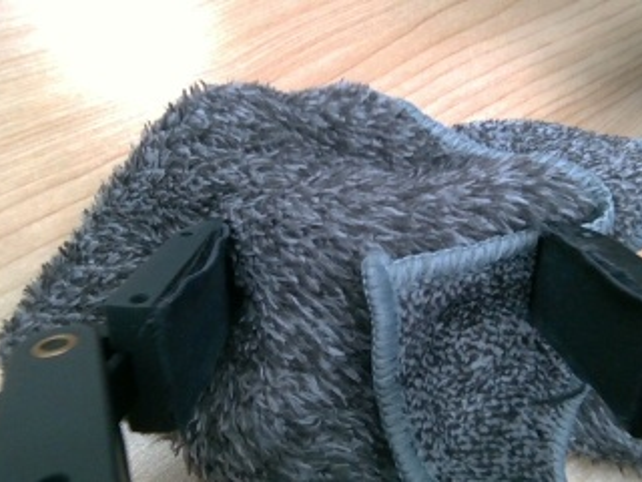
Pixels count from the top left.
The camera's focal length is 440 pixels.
> Could you estimate how much farther the surface at (442,61) is from the camera than the surface at (426,394)? Answer in metres. Number only.
0.093
> Can you tell me which is farther away, the surface at (89,127) or the cloth @ (366,201)?
surface at (89,127)
> Say the depth of the surface at (338,155). Answer in metres. Number only.
0.116
> Which sits in front relative to the camera, the surface at (404,125) or the surface at (490,191)?
surface at (490,191)
> depth of the surface at (552,141)
Answer in metres. Number only.
0.104
> If I drew a straight line from the cloth @ (366,201) to the surface at (404,125), how long would it be? Answer in metres. Number only.
0.031
